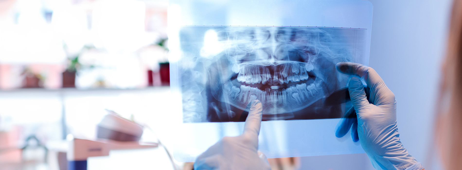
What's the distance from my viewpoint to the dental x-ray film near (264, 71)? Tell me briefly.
Estimated at 28.3 cm.
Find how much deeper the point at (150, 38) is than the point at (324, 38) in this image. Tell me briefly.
5.3 cm farther.
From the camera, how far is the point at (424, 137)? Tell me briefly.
I'd estimate 31.9 cm.
